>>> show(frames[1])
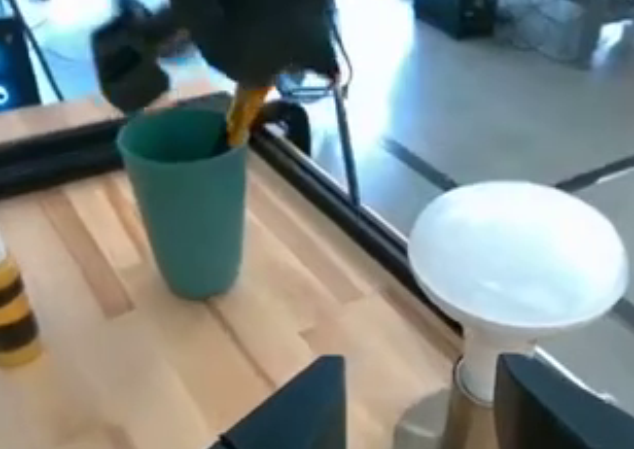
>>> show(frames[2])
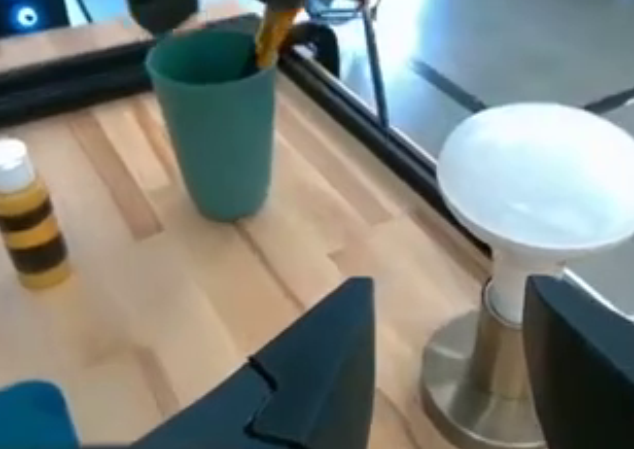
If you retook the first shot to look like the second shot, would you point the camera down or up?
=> Down.
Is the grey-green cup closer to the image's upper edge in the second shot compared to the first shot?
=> Yes.
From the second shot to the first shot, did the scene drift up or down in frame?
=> Down.
